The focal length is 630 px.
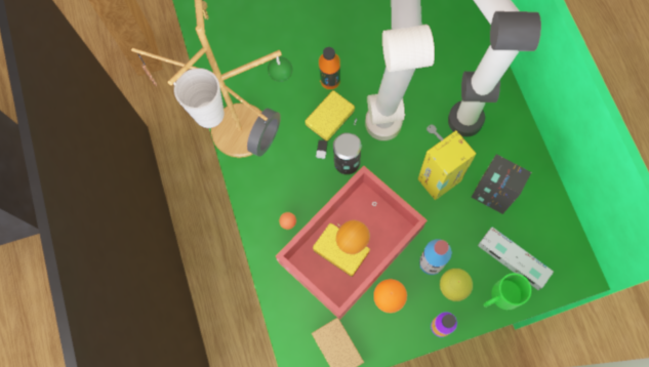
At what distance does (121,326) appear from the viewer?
4.908 feet

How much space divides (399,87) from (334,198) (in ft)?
1.131

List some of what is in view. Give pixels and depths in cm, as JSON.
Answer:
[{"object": "box", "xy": [500, 184], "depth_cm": 139.4}, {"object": "sponge", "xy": [335, 254], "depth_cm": 148.4}, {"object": "bottle", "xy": [444, 324], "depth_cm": 134.2}]

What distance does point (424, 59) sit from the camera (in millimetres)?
1098

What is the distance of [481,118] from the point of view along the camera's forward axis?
1.588 m

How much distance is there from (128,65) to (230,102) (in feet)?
4.802

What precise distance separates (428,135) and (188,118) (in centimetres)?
134.9

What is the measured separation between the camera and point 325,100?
5.325ft

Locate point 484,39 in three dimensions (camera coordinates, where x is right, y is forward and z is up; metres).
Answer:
(0.434, 1.698, 0.390)

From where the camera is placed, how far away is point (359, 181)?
1.541 meters

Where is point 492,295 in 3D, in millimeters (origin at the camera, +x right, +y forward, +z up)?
(398, 1471, -266)

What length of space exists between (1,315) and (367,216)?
64.48 inches

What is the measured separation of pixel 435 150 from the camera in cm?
139.6

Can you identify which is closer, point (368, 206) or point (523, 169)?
point (523, 169)

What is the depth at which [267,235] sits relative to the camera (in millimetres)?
1547

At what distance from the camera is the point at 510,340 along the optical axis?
2.337 meters

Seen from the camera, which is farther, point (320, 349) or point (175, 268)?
point (175, 268)
